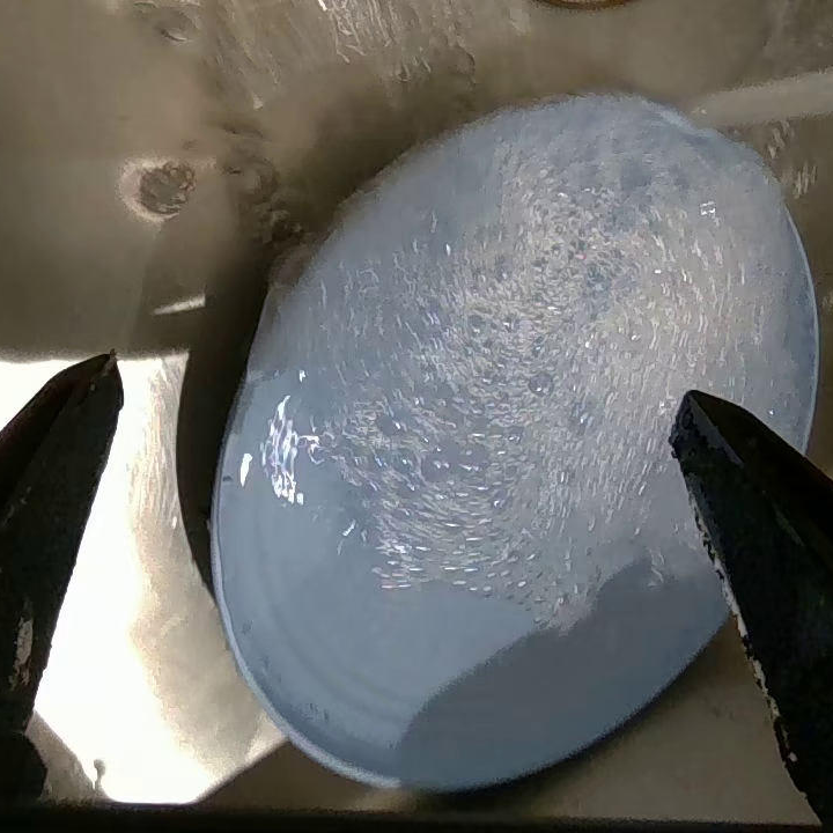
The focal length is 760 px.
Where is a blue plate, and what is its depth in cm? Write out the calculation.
Position in the image: (555, 275)
Opposite edges: (355, 777), (654, 104)
Span in pixels = √((654 - 355)² + (777 - 104)²) = 736 px
Physical span ≈ 19.3 cm
Depth = focal length × physical span / span in pixels = 760 × 19.3 / 736 = 19.9 cm
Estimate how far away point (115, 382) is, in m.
0.116
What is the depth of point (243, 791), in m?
0.224
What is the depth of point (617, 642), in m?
0.249
